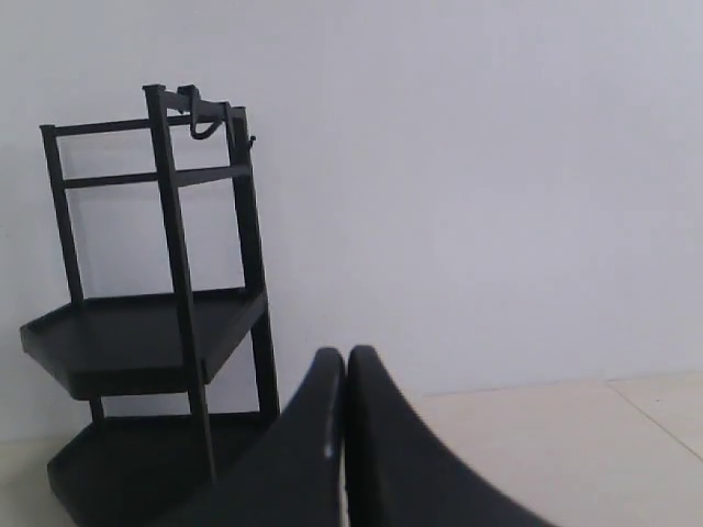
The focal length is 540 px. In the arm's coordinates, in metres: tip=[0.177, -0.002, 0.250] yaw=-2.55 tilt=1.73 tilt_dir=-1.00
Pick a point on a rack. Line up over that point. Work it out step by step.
Rack: at (140, 345)
Going straight down, the gripper lands: below the image
Offset right in the image ≈ -0.191 m
Offset up in the image ≈ 0.339 m
Image right, in the arm's axes = (cos(yaw), sin(yaw)) = (cos(-2.55), sin(-2.55)) = (-0.830, -0.558)
Image up, in the arm's axes = (-sin(yaw), cos(yaw)) = (0.558, -0.830)
Move = offset right * image right + offset up * image up = -0.191 * (-0.830, -0.558) + 0.339 * (0.558, -0.830) = (0.348, -0.175) m
Goal = tip + move = (0.177, -0.002) + (0.348, -0.175) = (0.525, -0.177) m
Length of the move = sqrt(0.348^2 + (-0.175)^2) = 0.390 m
Lined up before moving (within 0.02 m)? 0.390 >= 0.02, so no
